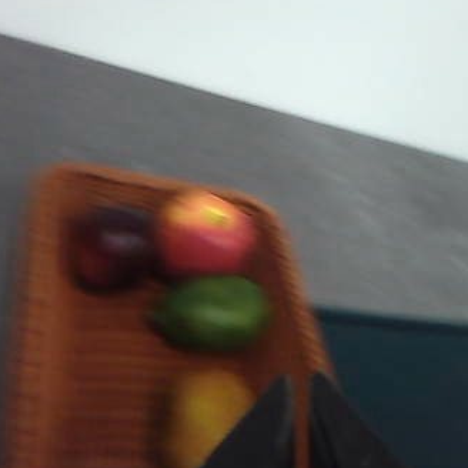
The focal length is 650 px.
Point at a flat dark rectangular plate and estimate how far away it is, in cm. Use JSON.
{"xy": [434, 394], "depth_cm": 56.0}
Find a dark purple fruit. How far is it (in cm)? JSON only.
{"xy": [109, 244], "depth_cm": 44.6}
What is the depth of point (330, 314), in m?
0.579
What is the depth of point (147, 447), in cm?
39.8
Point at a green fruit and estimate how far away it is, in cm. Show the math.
Pixel: (213, 311)
Opposite edges: (153, 313), (268, 313)
Size in the image = 268 - 153 = 115 px
Actual size ≈ 8.1 cm
Distance = focal length · actual size / size in the image = 650 · 8.1 / 115 = 45.8 cm
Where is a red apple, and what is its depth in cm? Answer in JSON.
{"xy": [207, 233], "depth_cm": 47.4}
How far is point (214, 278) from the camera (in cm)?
46.3
